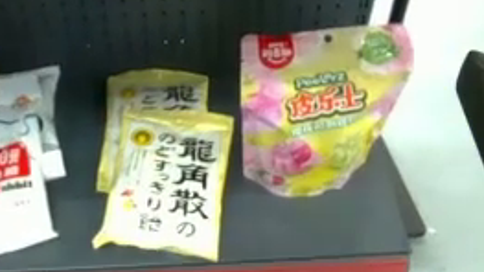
[request] Give the yellow packet's coordinates in the camera frame, in mm, with axes x right, y down, z forward.
[reply] (2, 92, 677)
[request] Output the position of the green pouch relative to the camera: x, y, z in mm, axes x right, y down, z forward.
[reply] (155, 18, 623)
